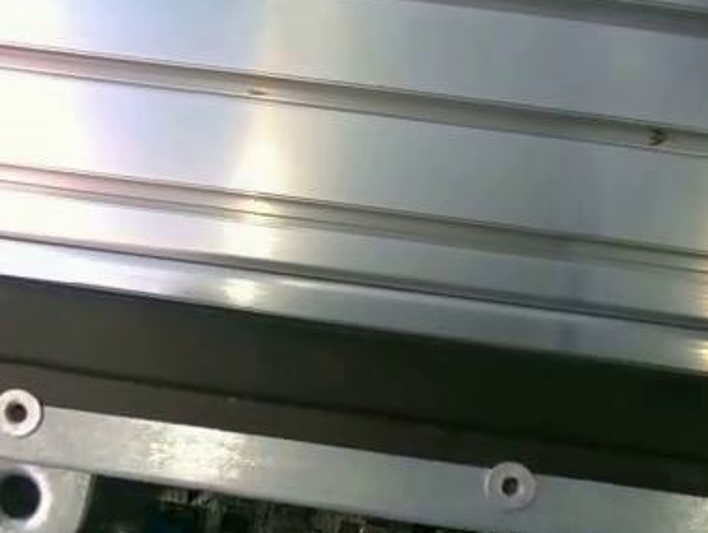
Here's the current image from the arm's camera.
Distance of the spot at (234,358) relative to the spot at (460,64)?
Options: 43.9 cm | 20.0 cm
20.0 cm
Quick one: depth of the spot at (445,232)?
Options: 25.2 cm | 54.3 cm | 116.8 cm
25.2 cm
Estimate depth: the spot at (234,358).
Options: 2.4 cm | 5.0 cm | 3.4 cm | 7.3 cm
7.3 cm
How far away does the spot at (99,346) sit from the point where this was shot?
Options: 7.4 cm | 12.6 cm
7.4 cm
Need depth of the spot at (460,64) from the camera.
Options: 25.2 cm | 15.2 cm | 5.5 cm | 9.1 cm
25.2 cm
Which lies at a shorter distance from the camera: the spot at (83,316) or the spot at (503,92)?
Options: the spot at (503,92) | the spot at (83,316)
the spot at (83,316)
